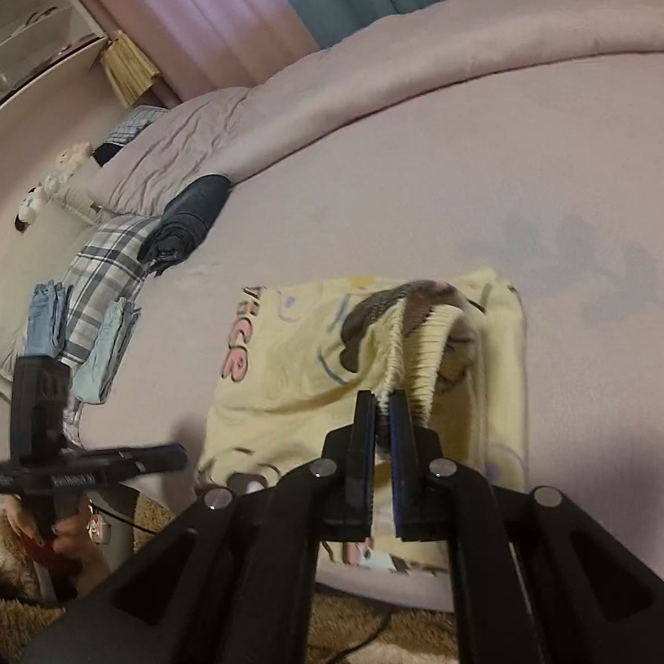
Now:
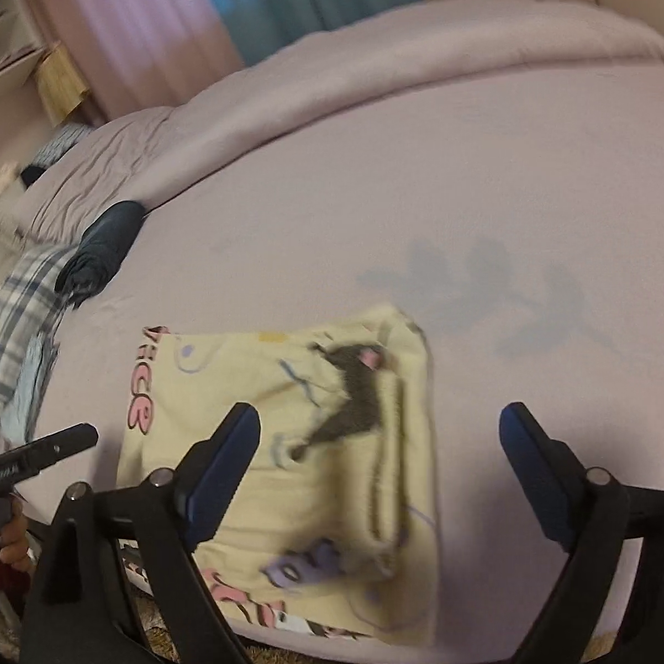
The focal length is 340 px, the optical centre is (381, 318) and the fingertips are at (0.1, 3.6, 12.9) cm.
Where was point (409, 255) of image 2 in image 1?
[505, 227]
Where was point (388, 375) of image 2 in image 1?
[488, 329]
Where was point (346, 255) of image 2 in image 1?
[446, 225]
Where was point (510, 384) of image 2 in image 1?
[593, 344]
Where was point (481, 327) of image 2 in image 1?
[569, 292]
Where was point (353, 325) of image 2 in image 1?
[460, 284]
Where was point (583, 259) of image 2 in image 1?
[656, 240]
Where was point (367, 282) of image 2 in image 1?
[466, 250]
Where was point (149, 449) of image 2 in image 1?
[241, 395]
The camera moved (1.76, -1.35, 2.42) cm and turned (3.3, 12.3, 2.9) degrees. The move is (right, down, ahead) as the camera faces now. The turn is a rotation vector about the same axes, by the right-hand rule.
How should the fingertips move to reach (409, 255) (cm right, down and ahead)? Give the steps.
In image 1: (505, 227)
Lens distortion: too large to triangulate
Depth by eye ≈ 23.3 cm
Right of the camera = (x - centre x) × depth / focal length = (409 - 381) × 23.3 / 340 = 1.9 cm
Down from the camera = (y - centre y) × depth / focal length = (255 - 318) × 23.3 / 340 = -4.3 cm
Offset = (right, down, depth) - fingertips = (1.9, -4.3, 23.3) - (0.1, 3.6, 12.9) = (1.8, -7.9, 10.4) cm
Would closing now pinch that exact spot? no
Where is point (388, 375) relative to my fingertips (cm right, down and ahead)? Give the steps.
In image 1: (488, 329)
Lens distortion: small
Corrected for the turn = (488, 329) rotated by (-3.3, -12.3, -2.9) degrees = (413, 344)
Disparity in y = 344 - 375 = -31 px
Pixels from centre = 344 - 318 = 26 px
Depth = (focal length × move down - pixels from centre × move ahead) / disparity = (340 × (-1.35) - 26 × 2.42) / (-31) = (-459 - 62.92) / (-31) = -521.92 / (-31) = 16.8 cm
Right of the camera = (x - centre x) × depth / focal length = (388 - 381) × 16.8 / 340 = 0.3 cm
Down from the camera = (y - centre y) × depth / focal length = (375 - 318) × 16.8 / 340 = 2.8 cm
Offset = (right, down, depth) - fingertips = (0.3, 2.8, 16.8) - (0.1, 3.6, 12.9) = (0.2, -0.8, 3.9) cm
Would closing now pinch that exact spot? no
